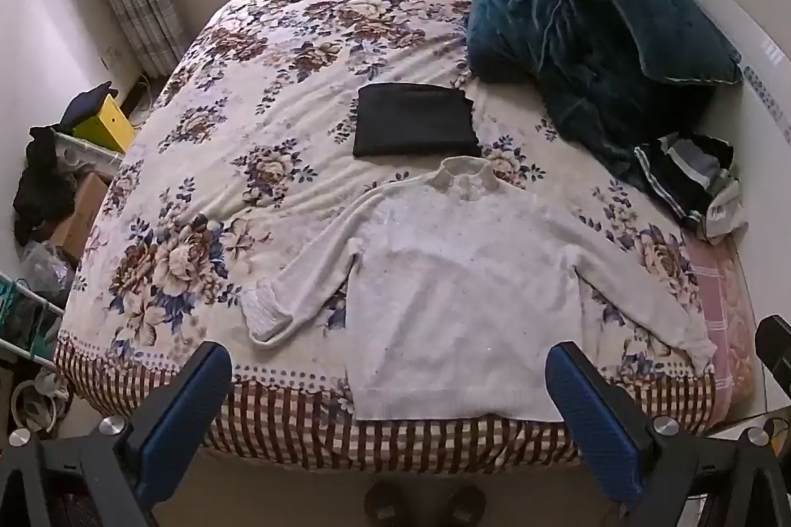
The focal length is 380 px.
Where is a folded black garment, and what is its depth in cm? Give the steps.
Pixel: (415, 119)
Opposite edges: (355, 120), (472, 119)
Size in the image = sqrt((472 - 355)^2 + (120 - 119)^2) = 117 px
Physical size ≈ 28.5 cm
Depth = focal length * physical size / size in the image = 380 * 28.5 / 117 = 92.6 cm
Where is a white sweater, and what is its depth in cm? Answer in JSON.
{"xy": [459, 300], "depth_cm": 70.4}
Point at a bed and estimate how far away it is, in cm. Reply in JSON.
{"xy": [283, 425], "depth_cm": 61.1}
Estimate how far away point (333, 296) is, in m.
0.727
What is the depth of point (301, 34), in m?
1.132
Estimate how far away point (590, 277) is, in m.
0.694
